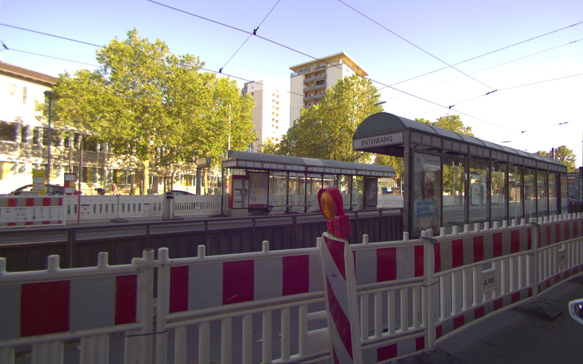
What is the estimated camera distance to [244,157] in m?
13.6

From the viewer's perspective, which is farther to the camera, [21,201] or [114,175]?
[114,175]

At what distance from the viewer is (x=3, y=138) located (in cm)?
2901

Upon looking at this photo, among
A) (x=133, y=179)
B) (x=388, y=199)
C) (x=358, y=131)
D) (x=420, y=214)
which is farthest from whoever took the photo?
(x=133, y=179)

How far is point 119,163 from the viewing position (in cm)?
3891

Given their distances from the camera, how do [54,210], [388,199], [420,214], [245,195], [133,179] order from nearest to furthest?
[420,214] < [54,210] < [245,195] < [388,199] < [133,179]

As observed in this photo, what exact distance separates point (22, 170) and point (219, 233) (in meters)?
33.1

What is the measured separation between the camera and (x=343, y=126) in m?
42.2

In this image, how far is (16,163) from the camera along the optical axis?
29979mm

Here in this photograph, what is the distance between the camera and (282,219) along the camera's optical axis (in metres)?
14.1

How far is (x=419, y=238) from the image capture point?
6.76 m

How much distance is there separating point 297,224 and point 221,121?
25907 millimetres

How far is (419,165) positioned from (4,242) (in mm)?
10465

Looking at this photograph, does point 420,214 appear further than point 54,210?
No

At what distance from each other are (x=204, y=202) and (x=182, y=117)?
25003 mm

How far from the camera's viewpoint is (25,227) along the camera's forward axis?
290 centimetres

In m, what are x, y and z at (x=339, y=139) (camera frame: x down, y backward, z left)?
(-6.19, -42.81, -6.61)

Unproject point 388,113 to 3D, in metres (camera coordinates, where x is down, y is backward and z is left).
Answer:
(-1.56, -6.90, -2.19)

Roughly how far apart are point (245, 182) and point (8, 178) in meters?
29.7

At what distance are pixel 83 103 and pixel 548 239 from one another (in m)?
32.6

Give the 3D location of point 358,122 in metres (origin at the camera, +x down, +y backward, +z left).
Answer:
(-1.49, -7.53, -1.62)

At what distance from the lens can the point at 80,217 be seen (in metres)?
11.5

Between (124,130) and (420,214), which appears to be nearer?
(420,214)
